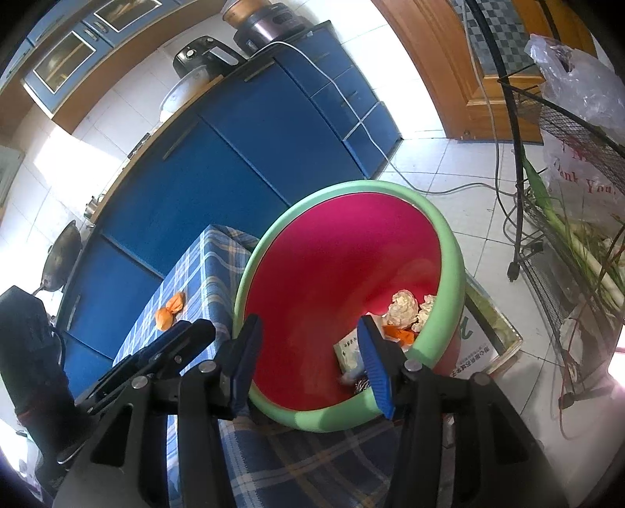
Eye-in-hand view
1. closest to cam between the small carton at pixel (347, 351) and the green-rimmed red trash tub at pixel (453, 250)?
Going with the green-rimmed red trash tub.
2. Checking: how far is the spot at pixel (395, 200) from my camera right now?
I'd say 22 centimeters.
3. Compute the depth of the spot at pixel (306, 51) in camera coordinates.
About 72 centimeters.
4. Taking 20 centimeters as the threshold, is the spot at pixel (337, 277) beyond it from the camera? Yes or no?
Yes
